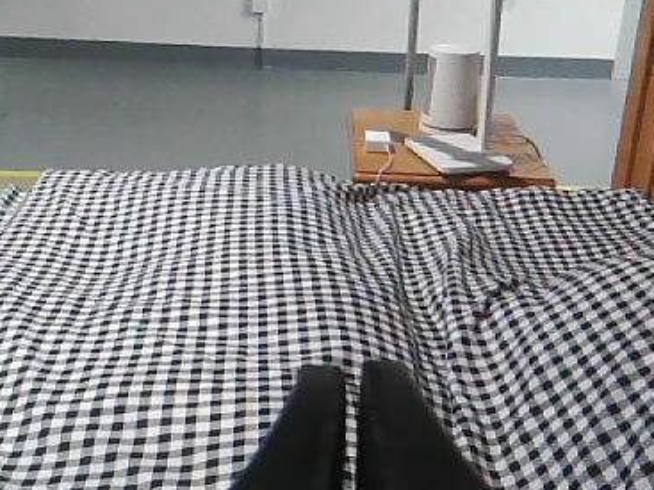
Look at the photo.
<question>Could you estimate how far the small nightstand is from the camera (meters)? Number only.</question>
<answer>1.817</answer>
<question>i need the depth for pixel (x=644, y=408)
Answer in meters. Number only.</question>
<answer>0.731</answer>
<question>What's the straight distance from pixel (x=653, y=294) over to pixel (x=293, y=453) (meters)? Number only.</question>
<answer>0.821</answer>
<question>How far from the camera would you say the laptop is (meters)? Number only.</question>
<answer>No laptop visible</answer>
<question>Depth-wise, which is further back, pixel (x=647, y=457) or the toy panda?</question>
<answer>Not in view</answer>
